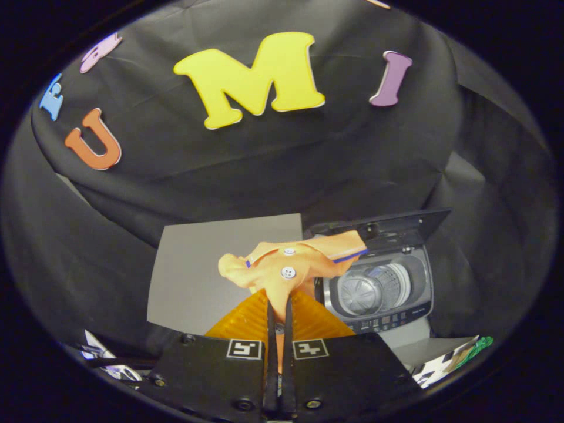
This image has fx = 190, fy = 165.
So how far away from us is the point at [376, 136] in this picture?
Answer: Approximately 603 mm.
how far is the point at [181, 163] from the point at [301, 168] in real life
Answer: Approximately 446 mm.
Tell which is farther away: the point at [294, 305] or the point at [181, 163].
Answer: The point at [181, 163].
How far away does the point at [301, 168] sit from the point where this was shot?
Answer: Approximately 712 mm.
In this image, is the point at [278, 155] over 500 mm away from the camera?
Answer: Yes.
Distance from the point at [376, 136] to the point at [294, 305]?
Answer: Approximately 726 mm.
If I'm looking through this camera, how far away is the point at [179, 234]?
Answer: Approximately 407 mm.
